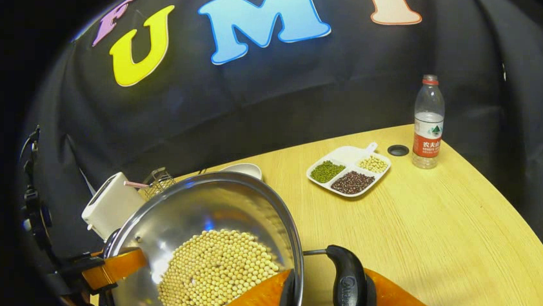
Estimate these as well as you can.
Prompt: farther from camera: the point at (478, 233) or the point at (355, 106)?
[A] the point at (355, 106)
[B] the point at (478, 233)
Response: A

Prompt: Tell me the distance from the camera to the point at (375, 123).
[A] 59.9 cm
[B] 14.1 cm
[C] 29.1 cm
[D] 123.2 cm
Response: A

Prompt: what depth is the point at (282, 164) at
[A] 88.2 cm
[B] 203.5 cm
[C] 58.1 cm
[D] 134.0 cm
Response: C

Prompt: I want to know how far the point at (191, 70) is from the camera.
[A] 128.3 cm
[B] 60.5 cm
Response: B

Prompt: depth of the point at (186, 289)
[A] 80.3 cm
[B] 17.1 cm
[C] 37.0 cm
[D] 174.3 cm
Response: B

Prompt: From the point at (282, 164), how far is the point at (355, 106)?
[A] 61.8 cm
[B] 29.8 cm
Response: B

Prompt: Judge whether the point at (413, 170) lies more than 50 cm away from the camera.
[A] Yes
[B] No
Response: B

